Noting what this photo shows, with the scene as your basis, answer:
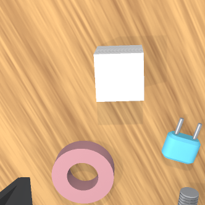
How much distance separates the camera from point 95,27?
0.330 metres

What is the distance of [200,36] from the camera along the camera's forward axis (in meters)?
0.326

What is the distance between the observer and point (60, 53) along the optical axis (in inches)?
13.38

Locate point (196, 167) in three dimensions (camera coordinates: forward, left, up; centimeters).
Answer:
(36.9, -10.0, -6.9)

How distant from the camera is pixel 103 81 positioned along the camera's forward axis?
302 mm

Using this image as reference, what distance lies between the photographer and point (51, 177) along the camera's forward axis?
38.4 centimetres

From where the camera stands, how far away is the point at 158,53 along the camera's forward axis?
0.333 m

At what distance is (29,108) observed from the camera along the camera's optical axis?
1.181 ft

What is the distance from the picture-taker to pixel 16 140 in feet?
1.222

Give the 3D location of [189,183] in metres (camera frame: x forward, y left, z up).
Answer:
(0.375, -0.094, -0.087)

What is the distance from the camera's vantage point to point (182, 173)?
1.221ft
